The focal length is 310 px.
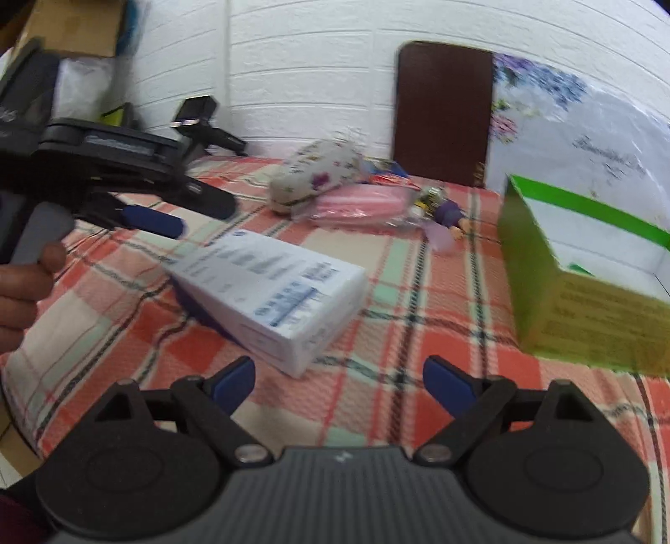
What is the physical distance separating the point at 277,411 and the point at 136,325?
5.02 inches

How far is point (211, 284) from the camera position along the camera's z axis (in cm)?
17.2

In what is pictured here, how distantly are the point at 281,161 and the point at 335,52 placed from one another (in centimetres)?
24.1

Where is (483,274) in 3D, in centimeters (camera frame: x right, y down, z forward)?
(12.2, -1.3, 25.3)

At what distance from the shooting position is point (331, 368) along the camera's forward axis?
16.9 cm

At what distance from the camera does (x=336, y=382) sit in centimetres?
16.2

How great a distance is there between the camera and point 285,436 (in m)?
0.13

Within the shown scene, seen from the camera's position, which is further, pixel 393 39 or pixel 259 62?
pixel 259 62

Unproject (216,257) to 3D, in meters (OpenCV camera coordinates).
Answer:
(-0.083, -0.021, 0.193)

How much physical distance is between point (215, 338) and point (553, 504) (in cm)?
19.0

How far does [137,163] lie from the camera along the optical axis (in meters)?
0.11

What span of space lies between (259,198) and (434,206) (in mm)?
220

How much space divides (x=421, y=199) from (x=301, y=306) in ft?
0.77

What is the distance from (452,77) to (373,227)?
33.7 centimetres

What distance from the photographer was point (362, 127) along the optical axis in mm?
525

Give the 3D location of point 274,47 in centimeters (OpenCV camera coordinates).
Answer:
(-13.8, -48.5, 47.4)

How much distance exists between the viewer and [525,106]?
38.0 centimetres

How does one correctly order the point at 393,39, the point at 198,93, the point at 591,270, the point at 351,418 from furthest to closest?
the point at 198,93 > the point at 393,39 > the point at 591,270 > the point at 351,418

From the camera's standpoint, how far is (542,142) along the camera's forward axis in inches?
15.81

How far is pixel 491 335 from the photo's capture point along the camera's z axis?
19.1 centimetres

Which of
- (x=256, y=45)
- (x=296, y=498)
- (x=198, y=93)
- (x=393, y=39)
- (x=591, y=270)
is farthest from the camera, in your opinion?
(x=198, y=93)

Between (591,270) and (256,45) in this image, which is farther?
(256,45)

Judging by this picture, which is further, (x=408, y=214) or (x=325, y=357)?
(x=408, y=214)
